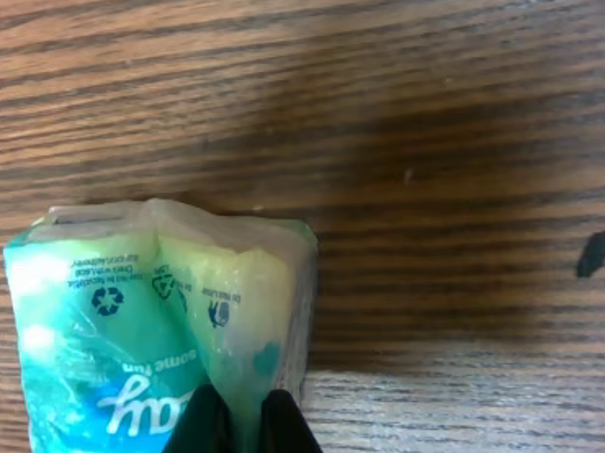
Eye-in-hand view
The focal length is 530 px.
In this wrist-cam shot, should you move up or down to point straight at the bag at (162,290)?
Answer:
Up
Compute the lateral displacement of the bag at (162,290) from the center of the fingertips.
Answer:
Left: 1.6 centimetres
